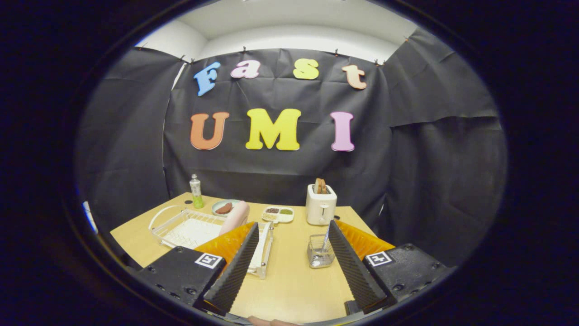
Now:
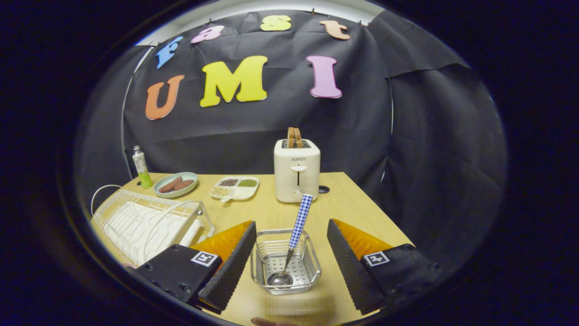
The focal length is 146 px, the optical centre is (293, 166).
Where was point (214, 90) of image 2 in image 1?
[258, 136]
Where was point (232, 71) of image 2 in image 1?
[273, 121]
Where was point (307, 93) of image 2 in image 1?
[329, 147]
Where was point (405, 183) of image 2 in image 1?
[397, 213]
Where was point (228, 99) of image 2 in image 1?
[269, 146]
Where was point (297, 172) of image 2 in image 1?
[323, 208]
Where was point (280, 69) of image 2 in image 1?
[310, 123]
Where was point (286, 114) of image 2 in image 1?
[312, 163]
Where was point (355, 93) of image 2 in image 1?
[365, 143]
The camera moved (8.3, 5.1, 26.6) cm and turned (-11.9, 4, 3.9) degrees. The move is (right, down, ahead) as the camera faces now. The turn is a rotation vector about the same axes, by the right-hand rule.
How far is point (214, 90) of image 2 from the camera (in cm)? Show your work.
In image 1: (258, 136)
Lens distortion: too large to triangulate
Depth by eye ≈ 53.7 cm
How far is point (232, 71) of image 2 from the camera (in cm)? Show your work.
In image 1: (273, 121)
Lens distortion: too large to triangulate
Depth by eye ≈ 51.2 cm
